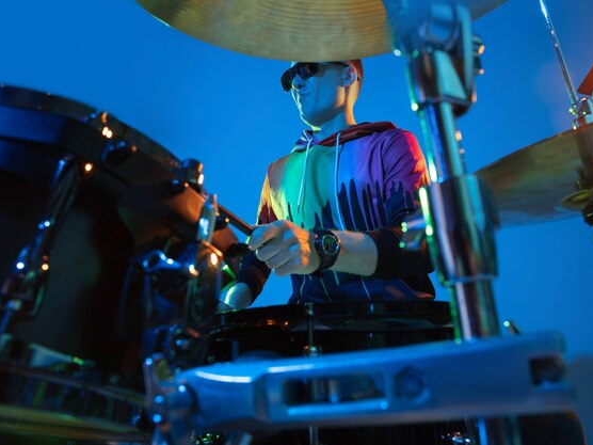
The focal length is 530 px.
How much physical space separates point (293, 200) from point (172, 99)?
1225 mm

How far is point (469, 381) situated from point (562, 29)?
1844 mm

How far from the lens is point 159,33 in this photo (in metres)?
2.36

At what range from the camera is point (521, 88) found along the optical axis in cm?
176

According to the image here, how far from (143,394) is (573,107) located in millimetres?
941

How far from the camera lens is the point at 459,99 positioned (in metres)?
0.41

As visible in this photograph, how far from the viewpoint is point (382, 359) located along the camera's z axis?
33 centimetres

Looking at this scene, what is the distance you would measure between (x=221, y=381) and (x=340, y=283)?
0.69 metres

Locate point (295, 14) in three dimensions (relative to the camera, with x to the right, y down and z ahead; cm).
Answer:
(0, -38, 97)

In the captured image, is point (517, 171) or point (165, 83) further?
point (165, 83)

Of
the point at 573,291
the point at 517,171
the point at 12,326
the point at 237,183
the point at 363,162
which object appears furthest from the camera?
the point at 237,183

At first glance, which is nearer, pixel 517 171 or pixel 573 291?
pixel 517 171

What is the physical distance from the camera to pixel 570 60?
1.73m

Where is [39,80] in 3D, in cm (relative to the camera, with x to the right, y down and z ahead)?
(-108, -60, 223)

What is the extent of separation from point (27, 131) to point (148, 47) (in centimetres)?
204

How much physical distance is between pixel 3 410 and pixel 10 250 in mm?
149

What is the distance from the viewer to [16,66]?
224cm

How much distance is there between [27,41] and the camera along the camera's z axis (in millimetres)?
2251

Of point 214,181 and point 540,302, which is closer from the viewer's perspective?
point 540,302

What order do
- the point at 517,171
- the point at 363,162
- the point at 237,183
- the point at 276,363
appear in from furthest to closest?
the point at 237,183 > the point at 363,162 > the point at 517,171 > the point at 276,363

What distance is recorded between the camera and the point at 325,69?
134 centimetres

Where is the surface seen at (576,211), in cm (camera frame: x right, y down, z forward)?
(66, -2, 123)

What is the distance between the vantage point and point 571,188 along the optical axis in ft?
3.56
